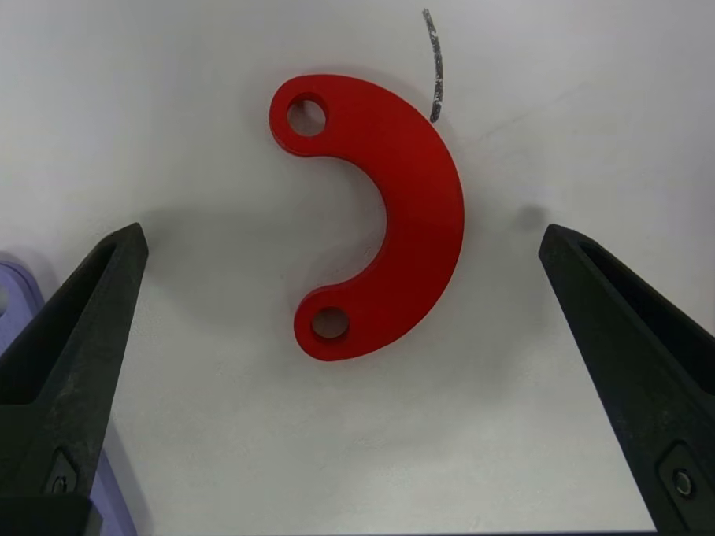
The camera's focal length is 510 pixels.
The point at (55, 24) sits 11.5 centimeters from the camera.
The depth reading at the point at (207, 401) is 13.1 centimeters.
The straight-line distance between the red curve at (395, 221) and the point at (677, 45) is 8.9 centimeters.
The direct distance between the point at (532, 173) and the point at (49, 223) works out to 12.4 centimeters.
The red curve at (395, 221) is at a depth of 12.5 centimeters.
